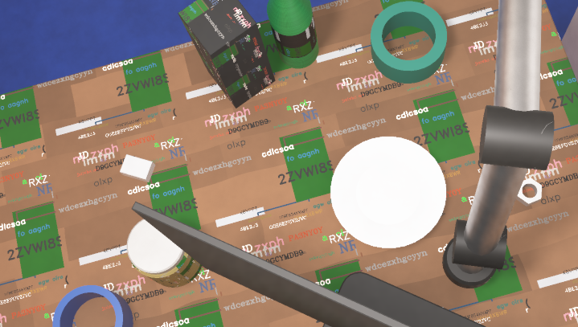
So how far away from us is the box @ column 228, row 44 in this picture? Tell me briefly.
It's about 106.3 centimeters away.

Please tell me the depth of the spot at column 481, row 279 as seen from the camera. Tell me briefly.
Maybe 110.0 centimeters.

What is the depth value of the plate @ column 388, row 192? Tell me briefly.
Close to 117.8 centimeters.

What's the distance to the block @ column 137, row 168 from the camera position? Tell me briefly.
The block @ column 137, row 168 sits about 121.2 centimeters away.

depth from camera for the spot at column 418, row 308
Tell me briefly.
The spot at column 418, row 308 sits about 112.3 centimeters away.

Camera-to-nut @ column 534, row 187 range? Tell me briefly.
Maybe 115.0 centimeters.

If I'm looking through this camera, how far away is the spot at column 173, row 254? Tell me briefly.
It's roughly 107.3 centimeters from the lens.

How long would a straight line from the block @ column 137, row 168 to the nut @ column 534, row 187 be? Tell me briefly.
Around 55.8 centimeters.

